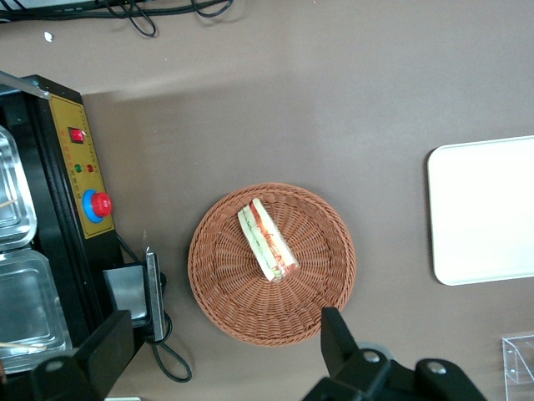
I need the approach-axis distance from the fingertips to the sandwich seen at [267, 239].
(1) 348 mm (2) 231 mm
1
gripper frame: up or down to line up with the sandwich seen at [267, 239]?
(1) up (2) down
2
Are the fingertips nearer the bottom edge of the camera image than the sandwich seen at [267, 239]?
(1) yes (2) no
1
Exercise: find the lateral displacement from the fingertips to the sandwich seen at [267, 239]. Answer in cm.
1.1 cm right
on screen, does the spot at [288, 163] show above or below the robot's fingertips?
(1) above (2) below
1
